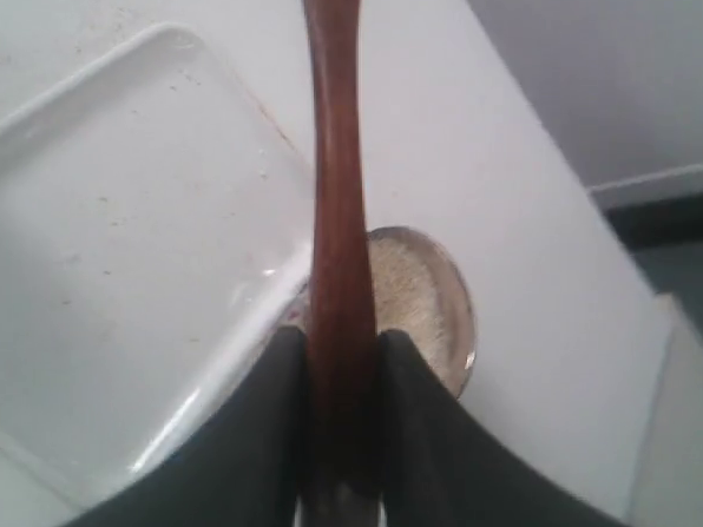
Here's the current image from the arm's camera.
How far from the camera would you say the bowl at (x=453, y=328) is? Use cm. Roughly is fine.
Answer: approx. 44 centimeters
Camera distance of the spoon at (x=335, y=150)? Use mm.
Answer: approx. 107 millimeters
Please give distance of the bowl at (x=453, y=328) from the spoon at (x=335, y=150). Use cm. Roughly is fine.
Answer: approx. 35 centimeters
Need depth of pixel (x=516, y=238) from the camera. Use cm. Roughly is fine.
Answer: approx. 59 centimeters
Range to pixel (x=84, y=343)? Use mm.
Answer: approx. 343 millimeters
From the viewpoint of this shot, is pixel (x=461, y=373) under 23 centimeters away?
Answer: no
